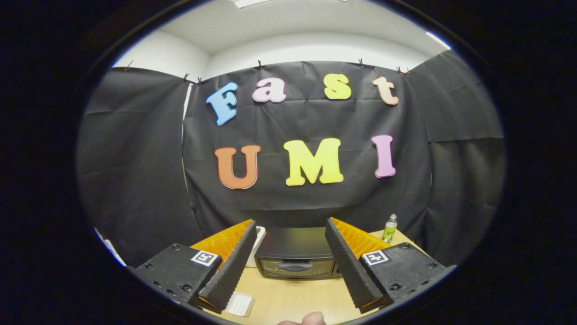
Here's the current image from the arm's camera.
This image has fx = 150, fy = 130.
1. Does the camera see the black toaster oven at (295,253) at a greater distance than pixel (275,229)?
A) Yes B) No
B) No
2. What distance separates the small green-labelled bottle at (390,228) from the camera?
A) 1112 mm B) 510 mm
B) 510 mm
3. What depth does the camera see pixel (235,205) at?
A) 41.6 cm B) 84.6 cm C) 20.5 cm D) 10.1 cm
B) 84.6 cm
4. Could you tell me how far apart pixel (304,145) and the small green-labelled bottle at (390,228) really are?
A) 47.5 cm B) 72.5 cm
B) 72.5 cm
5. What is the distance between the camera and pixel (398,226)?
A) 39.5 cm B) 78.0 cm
B) 78.0 cm
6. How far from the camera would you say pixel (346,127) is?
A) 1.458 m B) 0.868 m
B) 0.868 m
